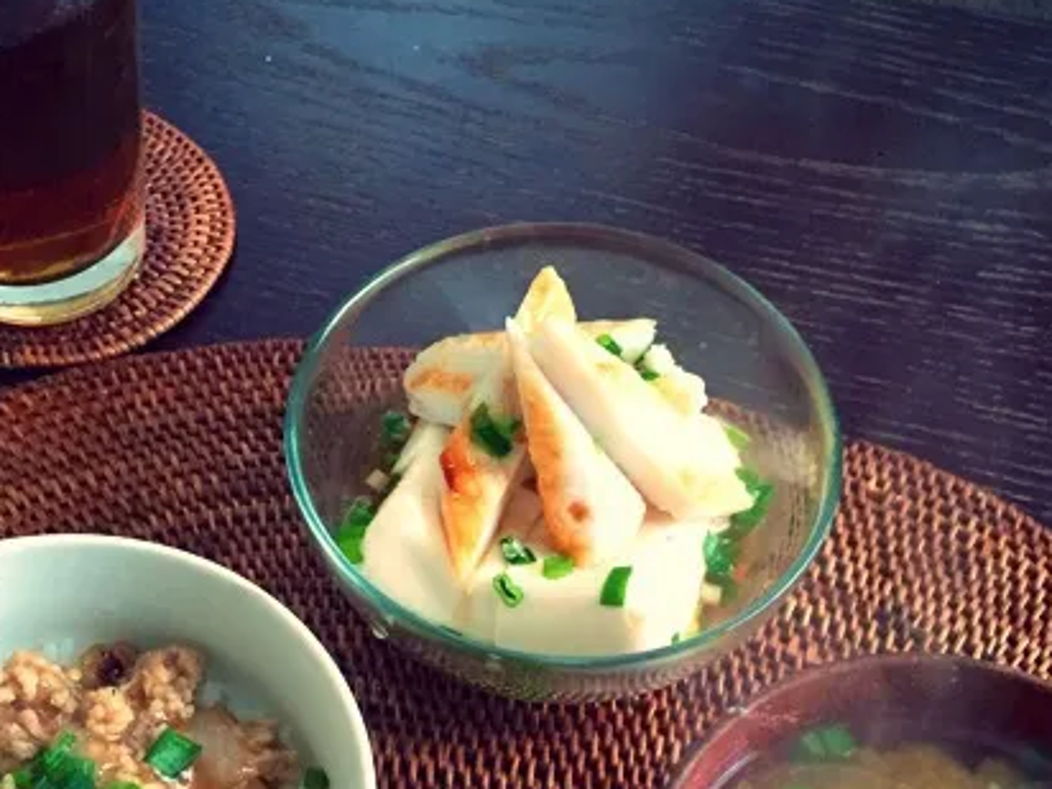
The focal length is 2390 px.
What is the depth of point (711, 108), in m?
0.603
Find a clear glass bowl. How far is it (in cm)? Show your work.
Pixel: (598, 287)
Opposite edges: (292, 389), (838, 450)
Size in pixels = sqrt((838 - 292)^2 + (450 - 389)^2) = 549 px
Actual size: about 11.9 cm
Distance = focal length * actual size / size in pixels = 2390 * 11.9 / 549 = 51.8 cm
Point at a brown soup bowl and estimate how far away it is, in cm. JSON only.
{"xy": [884, 723], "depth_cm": 45.3}
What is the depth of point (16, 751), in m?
0.443
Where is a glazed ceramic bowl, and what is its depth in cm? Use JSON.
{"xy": [60, 624], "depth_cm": 47.2}
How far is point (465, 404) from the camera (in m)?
0.494
